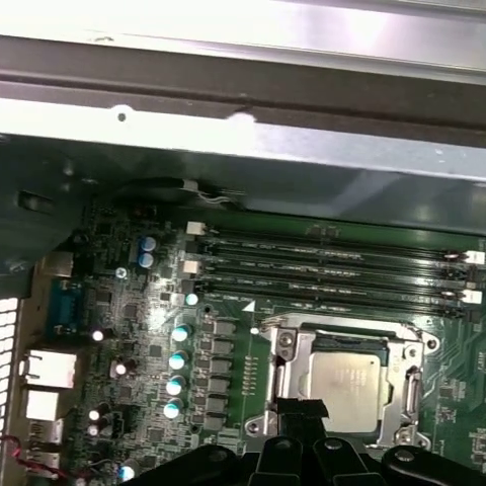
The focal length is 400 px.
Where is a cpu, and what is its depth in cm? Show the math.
Pixel: (350, 380)
Endpoints: (309, 392), (379, 392)
Apparent span = 379 − 309 = 70 px
Physical span ≈ 3.8 cm
Distance = focal length × physical span ÷ apparent span = 400 × 3.8 ÷ 70 = 21.7 cm
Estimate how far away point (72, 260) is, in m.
0.199
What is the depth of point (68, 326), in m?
0.219
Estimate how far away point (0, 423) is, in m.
0.182
